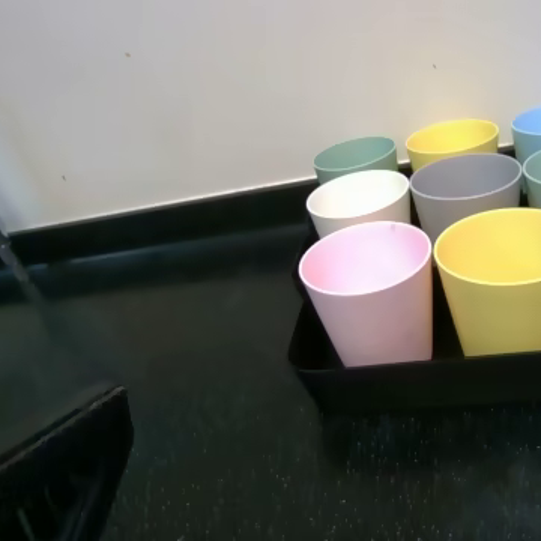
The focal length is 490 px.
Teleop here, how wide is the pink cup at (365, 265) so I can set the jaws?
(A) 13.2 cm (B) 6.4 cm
B
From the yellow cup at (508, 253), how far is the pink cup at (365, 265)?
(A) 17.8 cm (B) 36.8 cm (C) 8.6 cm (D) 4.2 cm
C
